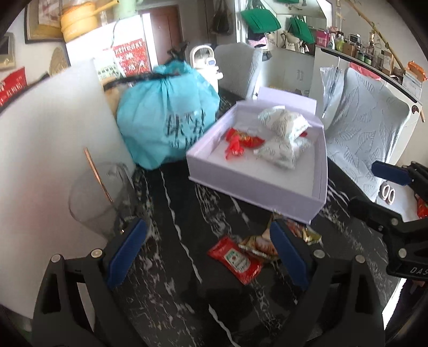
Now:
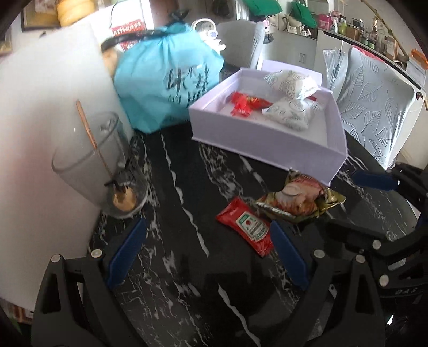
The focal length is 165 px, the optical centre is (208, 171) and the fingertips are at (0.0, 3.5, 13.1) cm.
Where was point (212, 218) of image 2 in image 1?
[205, 253]
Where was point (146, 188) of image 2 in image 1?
[149, 223]
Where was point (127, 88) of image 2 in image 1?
[129, 131]
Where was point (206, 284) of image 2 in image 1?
[199, 304]
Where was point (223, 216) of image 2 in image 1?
[213, 252]
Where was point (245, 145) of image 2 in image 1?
[235, 189]
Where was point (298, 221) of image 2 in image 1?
[273, 259]
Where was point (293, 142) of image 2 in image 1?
[276, 191]
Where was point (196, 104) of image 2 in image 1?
[193, 151]
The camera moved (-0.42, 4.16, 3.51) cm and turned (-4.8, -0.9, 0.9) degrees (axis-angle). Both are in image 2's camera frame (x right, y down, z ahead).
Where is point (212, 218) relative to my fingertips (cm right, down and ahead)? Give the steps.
Match in image 1: (205, 253)
Lens distortion: too large to triangulate
Estimated depth: about 18.1 cm
Right of the camera: about 0.4 cm
Down from the camera: about 5.4 cm
Offset = (right, down, depth) - fingertips = (0.4, 5.4, 18.1) - (0.0, 3.5, 13.1) = (0.4, 1.9, 5.0) cm
Between the fingers? no
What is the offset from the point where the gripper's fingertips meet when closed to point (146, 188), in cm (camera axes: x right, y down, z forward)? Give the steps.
Match in image 1: (149, 223)
Lens distortion: too large to triangulate
Estimated depth: about 20.1 cm
Right of the camera: about -8.1 cm
Down from the camera: about 2.2 cm
Offset = (right, down, depth) - fingertips = (-8.1, 2.2, 20.1) - (0.0, 3.5, 13.1) = (-8.1, -1.3, 7.0) cm
Between the fingers? no
